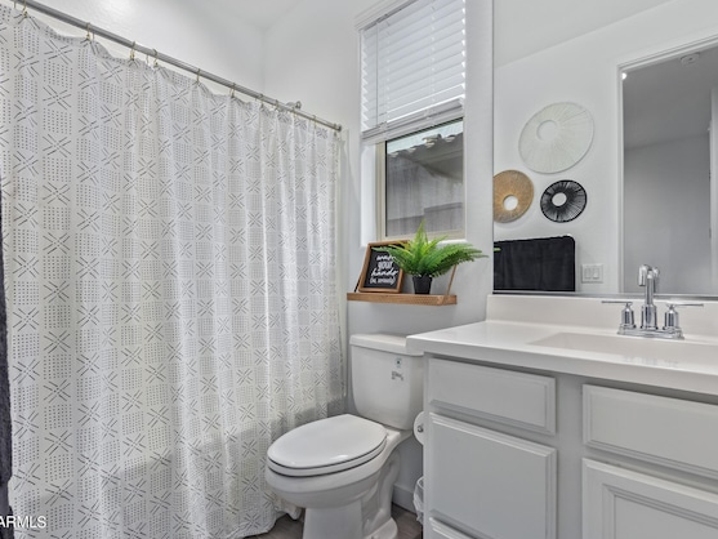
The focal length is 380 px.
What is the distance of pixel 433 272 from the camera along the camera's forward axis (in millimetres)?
1536

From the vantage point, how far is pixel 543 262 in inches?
52.2

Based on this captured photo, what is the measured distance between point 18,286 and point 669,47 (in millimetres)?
2012

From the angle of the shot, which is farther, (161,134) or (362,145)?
(362,145)

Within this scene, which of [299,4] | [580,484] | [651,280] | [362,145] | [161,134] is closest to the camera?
[580,484]

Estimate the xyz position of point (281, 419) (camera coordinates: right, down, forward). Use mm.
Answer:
(-350, 686, 1736)

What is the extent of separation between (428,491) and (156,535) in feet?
3.27

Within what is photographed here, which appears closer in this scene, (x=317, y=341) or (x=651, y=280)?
(x=651, y=280)

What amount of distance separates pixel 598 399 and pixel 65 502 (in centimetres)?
148

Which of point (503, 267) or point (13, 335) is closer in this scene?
point (13, 335)

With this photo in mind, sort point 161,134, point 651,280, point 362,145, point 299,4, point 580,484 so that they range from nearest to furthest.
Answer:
point 580,484 < point 651,280 < point 161,134 < point 362,145 < point 299,4

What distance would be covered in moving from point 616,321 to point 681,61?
2.59 ft

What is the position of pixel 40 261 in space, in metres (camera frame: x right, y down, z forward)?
(-0.93, -0.02, 1.13)

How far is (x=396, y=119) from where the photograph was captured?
1843mm

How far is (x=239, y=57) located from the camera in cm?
247

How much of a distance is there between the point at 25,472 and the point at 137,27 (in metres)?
2.08

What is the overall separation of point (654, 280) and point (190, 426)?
162cm

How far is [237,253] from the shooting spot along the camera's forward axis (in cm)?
160

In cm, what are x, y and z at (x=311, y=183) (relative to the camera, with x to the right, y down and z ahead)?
(-23, -42, 187)

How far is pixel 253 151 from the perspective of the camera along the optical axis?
1.67 metres

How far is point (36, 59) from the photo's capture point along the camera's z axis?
1123mm

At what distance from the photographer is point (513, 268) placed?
1408 millimetres

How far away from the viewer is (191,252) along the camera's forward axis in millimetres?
1464
